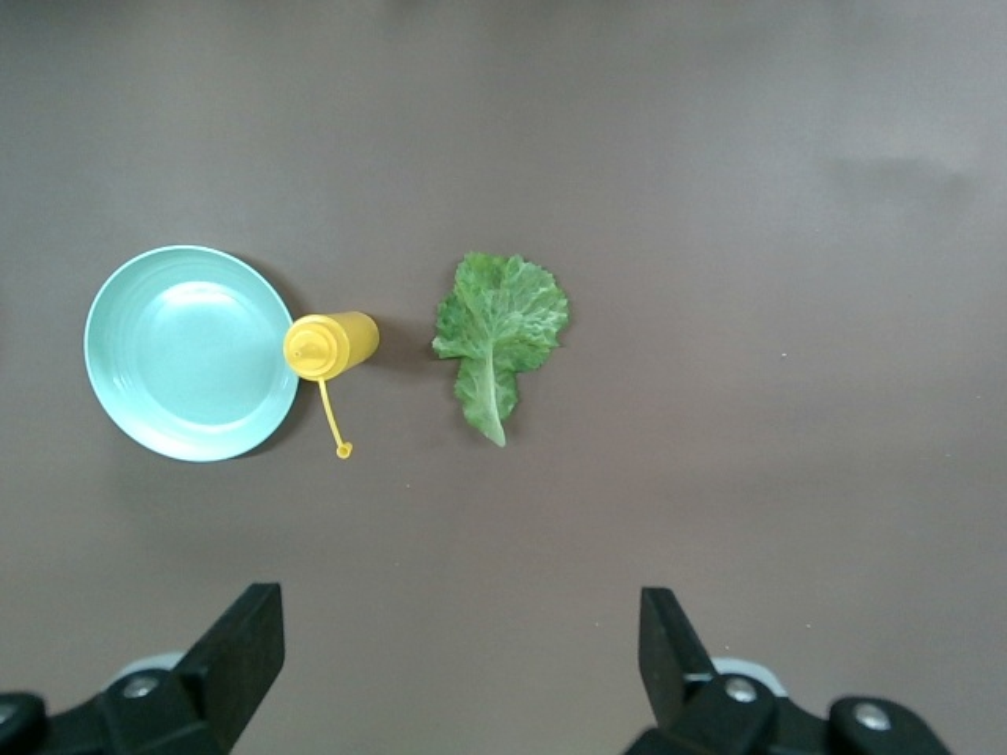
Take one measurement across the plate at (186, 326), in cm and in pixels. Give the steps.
Actual size ≈ 19.9 cm
Edge pixels: (180, 245), (199, 461)
Apparent size = √((199 − 180)² + (461 − 245)²) = 217 px
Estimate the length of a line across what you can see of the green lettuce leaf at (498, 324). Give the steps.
Actual size ≈ 14.1 cm
Edge pixels: (460, 401), (529, 263)
Apparent size = √((529 − 460)² + (401 − 263)²) = 154 px
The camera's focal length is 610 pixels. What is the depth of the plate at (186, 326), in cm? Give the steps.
Depth = focal length × actual size ÷ apparent size = 610 × 19.9 ÷ 217 = 55.9 cm
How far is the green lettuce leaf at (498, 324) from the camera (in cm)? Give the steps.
Depth = focal length × actual size ÷ apparent size = 610 × 14.1 ÷ 154 = 55.9 cm
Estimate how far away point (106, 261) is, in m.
0.56
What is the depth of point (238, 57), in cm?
53.7
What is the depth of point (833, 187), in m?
0.55
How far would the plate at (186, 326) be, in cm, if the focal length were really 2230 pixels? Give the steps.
Depth = focal length × actual size ÷ apparent size = 2230 × 19.9 ÷ 217 = 204.5 cm
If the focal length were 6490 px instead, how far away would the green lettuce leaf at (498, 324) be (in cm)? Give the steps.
Depth = focal length × actual size ÷ apparent size = 6490 × 14.1 ÷ 154 = 594.2 cm
